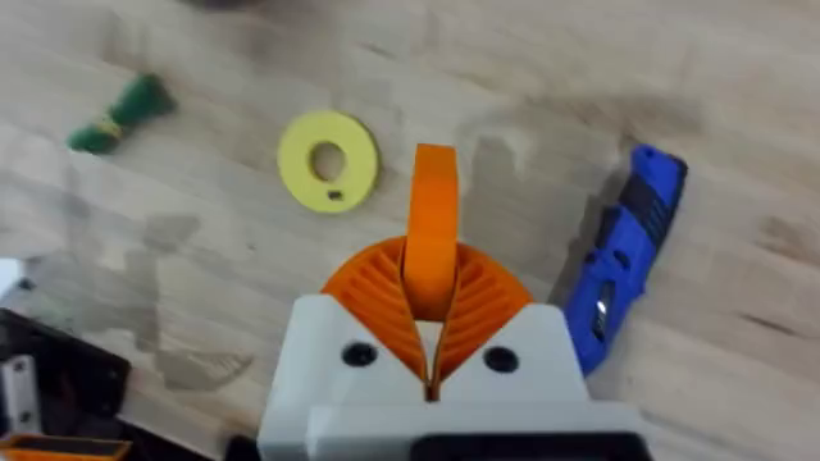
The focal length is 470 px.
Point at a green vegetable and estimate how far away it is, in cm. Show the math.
Location: (122, 113)
Endpoints: (73, 148), (163, 87)
Size in pixels = sqrt((163 - 73)^2 + (148 - 87)^2) = 109 px
Actual size ≈ 9.8 cm
Depth = focal length * actual size / size in pixels = 470 * 9.8 / 109 = 42.3 cm
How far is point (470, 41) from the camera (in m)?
0.398
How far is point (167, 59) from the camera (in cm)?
43.5
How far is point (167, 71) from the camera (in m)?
0.437
